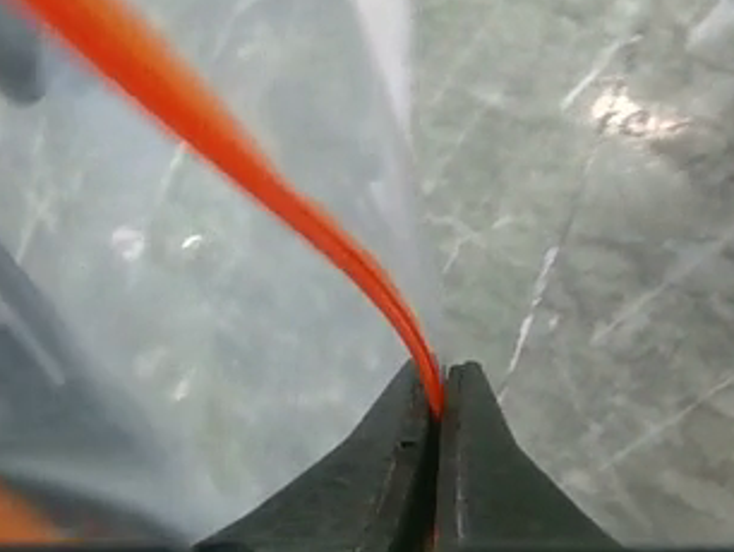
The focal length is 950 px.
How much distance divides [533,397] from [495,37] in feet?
0.339

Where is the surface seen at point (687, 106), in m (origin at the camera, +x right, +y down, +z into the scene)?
(0.076, -0.040, 0.217)

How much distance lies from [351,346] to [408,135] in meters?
0.084

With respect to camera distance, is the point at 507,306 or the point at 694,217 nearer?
the point at 694,217

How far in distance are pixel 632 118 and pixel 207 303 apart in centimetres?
21.9

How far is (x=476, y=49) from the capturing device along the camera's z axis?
0.265 meters

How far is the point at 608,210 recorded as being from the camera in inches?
9.44

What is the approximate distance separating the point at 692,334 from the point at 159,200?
24.6 cm

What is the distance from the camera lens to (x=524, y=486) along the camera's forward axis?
9.2 centimetres

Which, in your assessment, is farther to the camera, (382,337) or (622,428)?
(382,337)

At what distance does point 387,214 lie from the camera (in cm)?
30.5

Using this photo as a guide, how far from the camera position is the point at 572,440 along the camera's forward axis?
26.5 centimetres

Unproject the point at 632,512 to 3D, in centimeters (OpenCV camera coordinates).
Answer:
(7.3, 6.5, 25.3)

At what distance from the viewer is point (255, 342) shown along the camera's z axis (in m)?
0.381

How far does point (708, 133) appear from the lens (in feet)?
0.702

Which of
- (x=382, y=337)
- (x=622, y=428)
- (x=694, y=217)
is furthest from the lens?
(x=382, y=337)

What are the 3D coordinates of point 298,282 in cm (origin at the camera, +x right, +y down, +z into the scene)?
(-2.4, 0.2, 35.2)

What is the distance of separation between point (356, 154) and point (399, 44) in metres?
0.040

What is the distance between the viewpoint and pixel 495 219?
0.271m

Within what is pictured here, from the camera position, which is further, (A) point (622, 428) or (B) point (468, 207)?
(B) point (468, 207)

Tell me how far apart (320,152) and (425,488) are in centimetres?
22.8

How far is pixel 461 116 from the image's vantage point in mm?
274

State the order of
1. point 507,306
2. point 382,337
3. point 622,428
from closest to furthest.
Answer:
point 622,428, point 507,306, point 382,337
